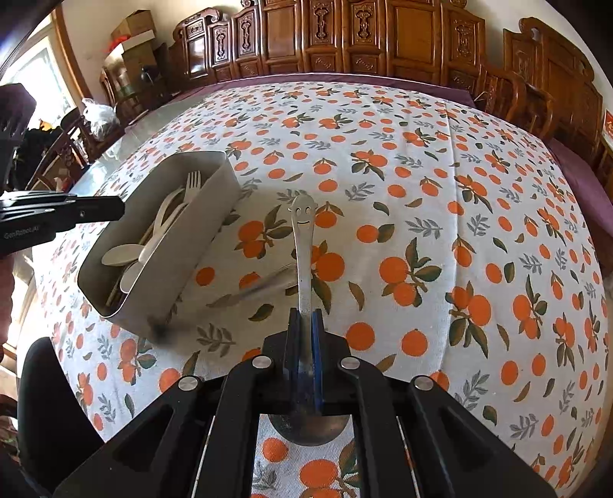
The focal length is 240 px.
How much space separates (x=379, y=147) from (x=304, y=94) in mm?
296

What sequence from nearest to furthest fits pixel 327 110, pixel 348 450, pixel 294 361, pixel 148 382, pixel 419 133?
pixel 294 361
pixel 348 450
pixel 148 382
pixel 419 133
pixel 327 110

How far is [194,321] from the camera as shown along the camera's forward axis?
0.19m

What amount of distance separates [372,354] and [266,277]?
10.8 centimetres

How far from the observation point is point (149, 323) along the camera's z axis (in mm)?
171

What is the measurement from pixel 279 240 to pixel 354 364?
0.16 m

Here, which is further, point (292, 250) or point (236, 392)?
point (292, 250)

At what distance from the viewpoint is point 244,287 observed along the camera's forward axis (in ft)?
0.66

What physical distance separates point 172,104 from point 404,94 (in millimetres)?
861

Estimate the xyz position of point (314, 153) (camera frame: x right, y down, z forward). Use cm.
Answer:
(1.2, -14.2, 29.6)

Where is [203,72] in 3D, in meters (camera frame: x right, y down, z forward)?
(-0.734, -1.337, 1.183)

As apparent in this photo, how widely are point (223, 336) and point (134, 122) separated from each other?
1.75 meters

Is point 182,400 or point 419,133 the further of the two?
point 419,133

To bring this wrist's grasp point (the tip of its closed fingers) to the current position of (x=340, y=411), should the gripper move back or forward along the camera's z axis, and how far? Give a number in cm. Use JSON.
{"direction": "back", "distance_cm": 6.3}

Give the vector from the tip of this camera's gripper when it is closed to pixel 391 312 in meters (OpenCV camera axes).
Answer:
(0.065, 0.005, 0.041)

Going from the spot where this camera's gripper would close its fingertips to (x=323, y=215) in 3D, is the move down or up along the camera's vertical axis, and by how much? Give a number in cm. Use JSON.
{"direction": "up", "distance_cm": 8.0}

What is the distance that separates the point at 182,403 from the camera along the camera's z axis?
0.184 ft

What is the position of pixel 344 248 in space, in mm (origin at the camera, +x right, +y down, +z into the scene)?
(35, -9, 208)

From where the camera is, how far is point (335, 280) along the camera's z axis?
192mm

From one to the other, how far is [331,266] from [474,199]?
193 millimetres

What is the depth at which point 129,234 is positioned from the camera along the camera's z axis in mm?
237

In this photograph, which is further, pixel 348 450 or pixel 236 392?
pixel 348 450

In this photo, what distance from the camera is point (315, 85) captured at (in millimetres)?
488

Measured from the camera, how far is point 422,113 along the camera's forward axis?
350 mm

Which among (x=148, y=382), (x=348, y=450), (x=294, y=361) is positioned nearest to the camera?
(x=294, y=361)

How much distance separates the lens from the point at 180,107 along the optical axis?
2.011 ft

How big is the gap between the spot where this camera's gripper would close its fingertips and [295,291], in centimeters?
6.4
